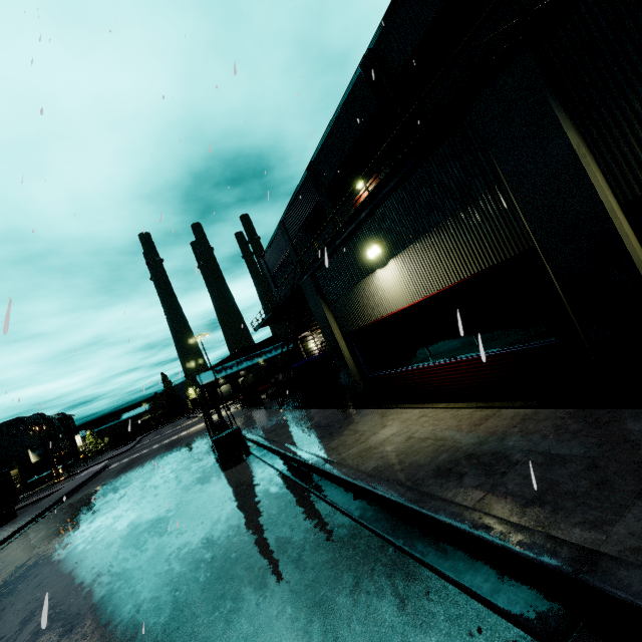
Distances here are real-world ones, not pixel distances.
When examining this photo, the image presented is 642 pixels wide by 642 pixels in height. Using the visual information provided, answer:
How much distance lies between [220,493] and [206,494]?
2.66ft

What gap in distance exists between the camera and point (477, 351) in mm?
6766

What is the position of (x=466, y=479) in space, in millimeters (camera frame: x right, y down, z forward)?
(1900, 2070, 4180)

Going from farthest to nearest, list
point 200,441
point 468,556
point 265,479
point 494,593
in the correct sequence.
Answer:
point 200,441
point 265,479
point 468,556
point 494,593

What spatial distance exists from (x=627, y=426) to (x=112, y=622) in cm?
774

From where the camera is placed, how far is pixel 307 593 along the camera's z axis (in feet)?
12.4

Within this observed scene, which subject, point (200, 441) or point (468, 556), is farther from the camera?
point (200, 441)

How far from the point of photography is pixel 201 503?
8.91 m

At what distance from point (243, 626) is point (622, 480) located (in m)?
4.33

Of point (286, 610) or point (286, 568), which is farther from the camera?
point (286, 568)

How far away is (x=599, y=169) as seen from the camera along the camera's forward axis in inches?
161

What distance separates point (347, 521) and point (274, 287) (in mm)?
33191

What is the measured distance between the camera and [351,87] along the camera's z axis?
17.7 meters

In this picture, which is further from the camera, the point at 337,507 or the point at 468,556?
the point at 337,507

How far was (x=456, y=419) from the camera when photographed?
20.6 feet

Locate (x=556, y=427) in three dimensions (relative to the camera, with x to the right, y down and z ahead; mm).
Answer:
(3298, 1498, 4500)

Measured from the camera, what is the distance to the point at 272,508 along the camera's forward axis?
6.57 metres

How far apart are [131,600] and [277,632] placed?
3.56 m

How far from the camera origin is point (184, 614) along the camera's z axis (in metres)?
4.39

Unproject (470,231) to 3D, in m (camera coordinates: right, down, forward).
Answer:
(2.75, -1.65, 5.89)

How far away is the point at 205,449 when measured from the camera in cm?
1814

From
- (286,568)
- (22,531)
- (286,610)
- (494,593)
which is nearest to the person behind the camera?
(494,593)

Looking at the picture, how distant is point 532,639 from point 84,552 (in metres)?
11.3
